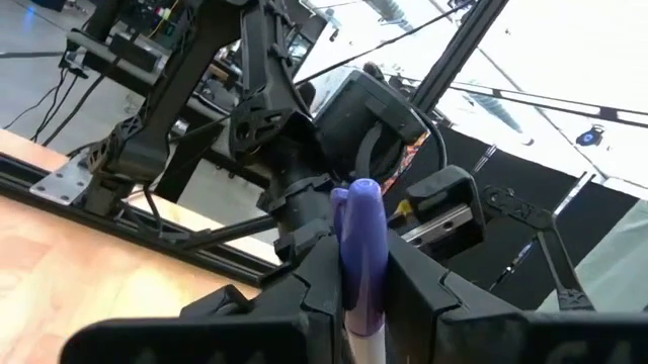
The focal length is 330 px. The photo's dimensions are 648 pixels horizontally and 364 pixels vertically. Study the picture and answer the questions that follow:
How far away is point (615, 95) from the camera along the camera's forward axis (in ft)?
10.506

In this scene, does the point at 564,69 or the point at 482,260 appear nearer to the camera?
the point at 482,260

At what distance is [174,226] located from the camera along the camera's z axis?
1.940 ft

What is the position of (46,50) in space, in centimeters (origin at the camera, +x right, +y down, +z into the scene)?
(-315.5, -152.2, 364.7)

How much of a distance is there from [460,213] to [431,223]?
1.6 centimetres

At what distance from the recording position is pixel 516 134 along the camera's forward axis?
3914mm

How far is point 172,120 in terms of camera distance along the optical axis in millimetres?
469

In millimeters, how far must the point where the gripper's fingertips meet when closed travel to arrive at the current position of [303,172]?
149

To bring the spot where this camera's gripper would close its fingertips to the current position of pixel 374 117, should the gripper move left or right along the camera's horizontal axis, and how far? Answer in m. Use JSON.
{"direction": "right", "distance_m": 0.024}

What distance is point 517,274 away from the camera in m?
2.204

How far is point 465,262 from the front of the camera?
249.4 centimetres

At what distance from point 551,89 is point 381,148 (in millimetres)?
4422

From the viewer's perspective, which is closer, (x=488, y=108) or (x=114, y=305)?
(x=114, y=305)

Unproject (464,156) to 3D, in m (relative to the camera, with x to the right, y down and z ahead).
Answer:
(1.336, -0.283, 3.178)

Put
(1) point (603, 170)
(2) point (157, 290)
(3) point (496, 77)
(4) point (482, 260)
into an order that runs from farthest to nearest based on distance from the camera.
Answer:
(3) point (496, 77)
(1) point (603, 170)
(4) point (482, 260)
(2) point (157, 290)

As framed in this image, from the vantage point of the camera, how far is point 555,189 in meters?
2.263

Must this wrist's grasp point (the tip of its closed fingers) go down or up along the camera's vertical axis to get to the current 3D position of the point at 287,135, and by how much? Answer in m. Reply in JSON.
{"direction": "up", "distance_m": 0.059}

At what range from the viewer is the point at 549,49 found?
11.326 ft

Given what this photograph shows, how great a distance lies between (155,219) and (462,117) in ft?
13.870

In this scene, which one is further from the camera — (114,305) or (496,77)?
(496,77)

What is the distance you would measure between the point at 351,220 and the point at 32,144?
2.419 ft

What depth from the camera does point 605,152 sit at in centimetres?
338.4

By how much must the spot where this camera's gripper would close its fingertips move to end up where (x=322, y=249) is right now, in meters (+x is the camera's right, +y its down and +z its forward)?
(-0.011, -0.002, -0.020)

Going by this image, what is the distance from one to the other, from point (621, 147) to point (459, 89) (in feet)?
5.741

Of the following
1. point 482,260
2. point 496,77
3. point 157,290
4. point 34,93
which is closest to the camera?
point 157,290

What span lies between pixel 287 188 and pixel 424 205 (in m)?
0.103

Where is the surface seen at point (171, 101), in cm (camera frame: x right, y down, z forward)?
(-21.6, -11.6, 45.3)
